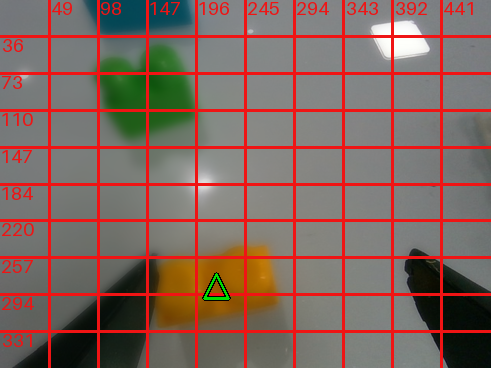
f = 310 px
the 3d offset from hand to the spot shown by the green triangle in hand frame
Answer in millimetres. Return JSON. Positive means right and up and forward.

{"right_mm": -23, "up_mm": -45, "forward_mm": 27}

